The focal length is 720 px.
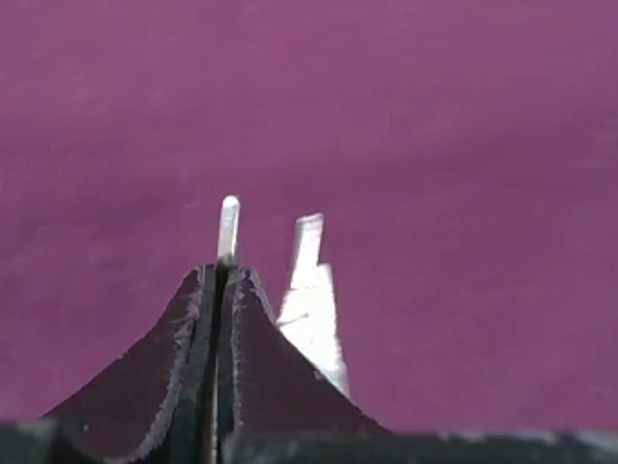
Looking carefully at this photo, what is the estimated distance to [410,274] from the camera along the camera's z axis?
0.229 meters

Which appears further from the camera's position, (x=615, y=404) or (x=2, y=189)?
(x=615, y=404)

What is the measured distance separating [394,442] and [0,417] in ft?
0.679

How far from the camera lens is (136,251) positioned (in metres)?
0.211

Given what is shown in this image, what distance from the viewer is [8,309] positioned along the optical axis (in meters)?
0.207

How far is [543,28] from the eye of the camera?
224 mm

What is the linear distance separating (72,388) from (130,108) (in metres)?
0.086

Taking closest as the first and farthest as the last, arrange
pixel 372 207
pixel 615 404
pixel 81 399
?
pixel 81 399
pixel 372 207
pixel 615 404

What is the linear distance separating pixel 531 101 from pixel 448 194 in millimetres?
40

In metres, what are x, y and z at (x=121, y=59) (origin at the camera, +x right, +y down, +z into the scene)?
(-0.055, -0.050, 0.201)

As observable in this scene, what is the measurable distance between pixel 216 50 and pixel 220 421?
14.8 cm

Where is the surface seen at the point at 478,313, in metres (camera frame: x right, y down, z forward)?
(0.054, 0.026, 0.236)

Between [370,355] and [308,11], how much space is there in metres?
0.109

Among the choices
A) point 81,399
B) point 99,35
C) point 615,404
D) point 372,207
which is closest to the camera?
point 81,399

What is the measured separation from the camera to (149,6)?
0.656 ft

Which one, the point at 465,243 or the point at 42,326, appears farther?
the point at 465,243

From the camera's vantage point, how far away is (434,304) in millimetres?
232

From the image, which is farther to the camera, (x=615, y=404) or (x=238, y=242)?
(x=615, y=404)

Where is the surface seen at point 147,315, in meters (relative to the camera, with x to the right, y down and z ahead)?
(-0.049, 0.025, 0.215)

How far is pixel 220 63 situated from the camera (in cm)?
20.6

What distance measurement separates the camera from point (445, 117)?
22.2 cm

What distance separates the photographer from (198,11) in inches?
7.98

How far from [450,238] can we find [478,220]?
0.035 feet
